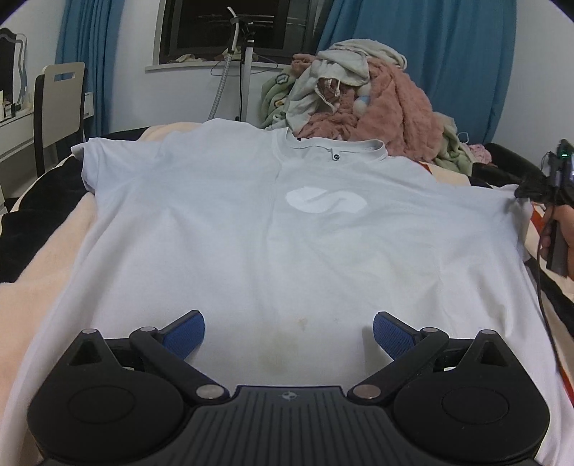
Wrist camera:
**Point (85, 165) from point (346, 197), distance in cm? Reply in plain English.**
The direct distance between point (85, 165) and point (346, 197) works out to 36 centimetres.

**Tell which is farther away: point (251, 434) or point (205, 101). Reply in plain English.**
Between point (251, 434) and point (205, 101), the more distant from the lens is point (205, 101).

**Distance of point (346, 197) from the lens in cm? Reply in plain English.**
The range from the camera to point (346, 197) is 32 centimetres.

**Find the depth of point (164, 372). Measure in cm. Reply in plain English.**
The range from the camera to point (164, 372) is 7 centimetres.

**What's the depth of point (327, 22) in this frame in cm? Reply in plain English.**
The image puts point (327, 22) at a depth of 105 centimetres.

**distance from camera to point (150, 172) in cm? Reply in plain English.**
The camera depth at point (150, 172) is 32 centimetres.

